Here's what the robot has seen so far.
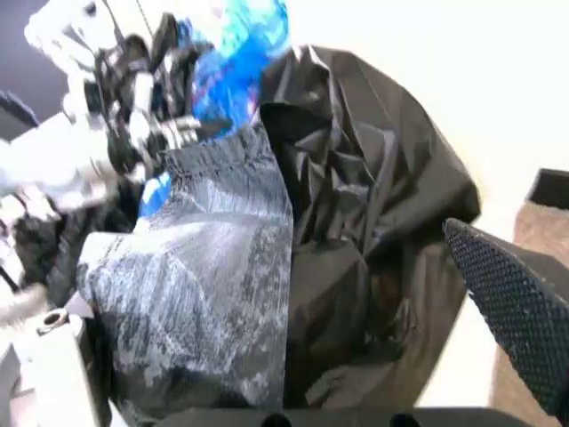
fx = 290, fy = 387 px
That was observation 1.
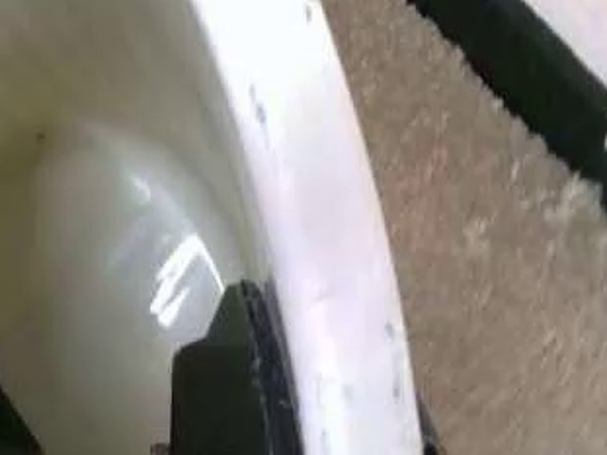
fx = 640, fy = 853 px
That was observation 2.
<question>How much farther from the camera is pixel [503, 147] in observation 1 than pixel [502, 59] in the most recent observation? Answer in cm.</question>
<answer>11.9 cm.</answer>
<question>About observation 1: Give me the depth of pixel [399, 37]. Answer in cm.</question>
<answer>57.5 cm.</answer>
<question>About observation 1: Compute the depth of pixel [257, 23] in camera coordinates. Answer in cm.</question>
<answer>78.2 cm.</answer>
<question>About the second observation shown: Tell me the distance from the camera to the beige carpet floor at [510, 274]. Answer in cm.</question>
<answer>40.3 cm.</answer>
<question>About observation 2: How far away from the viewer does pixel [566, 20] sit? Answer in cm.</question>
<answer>35.8 cm.</answer>
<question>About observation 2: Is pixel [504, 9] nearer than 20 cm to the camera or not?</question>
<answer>No.</answer>
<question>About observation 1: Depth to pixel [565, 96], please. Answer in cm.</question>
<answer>42.4 cm.</answer>
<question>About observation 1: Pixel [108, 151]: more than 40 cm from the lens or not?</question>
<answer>Yes.</answer>
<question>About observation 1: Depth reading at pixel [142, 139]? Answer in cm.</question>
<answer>46.3 cm.</answer>
